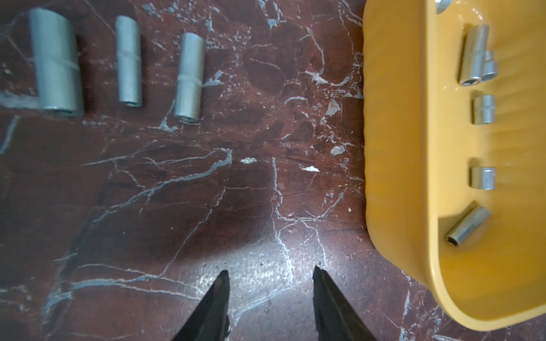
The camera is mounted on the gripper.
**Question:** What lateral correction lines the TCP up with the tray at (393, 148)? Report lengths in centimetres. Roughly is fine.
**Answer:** right by 7 centimetres

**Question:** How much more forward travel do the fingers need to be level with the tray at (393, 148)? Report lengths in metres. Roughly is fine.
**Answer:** 0.05 metres

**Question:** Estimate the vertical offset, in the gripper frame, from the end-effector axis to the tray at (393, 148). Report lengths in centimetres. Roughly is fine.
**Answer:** up by 5 centimetres

